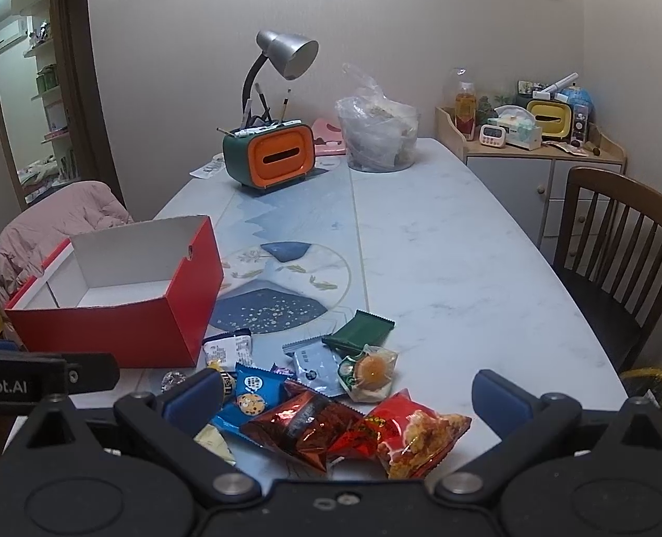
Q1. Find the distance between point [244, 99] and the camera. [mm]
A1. 1085mm or so.

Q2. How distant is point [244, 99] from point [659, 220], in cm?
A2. The distance is about 121.8cm.

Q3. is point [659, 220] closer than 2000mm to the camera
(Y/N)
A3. Y

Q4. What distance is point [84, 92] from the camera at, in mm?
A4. Depth: 2257mm.

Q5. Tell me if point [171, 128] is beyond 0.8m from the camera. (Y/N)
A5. Y

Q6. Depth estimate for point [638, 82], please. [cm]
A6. Close to 81.9cm.

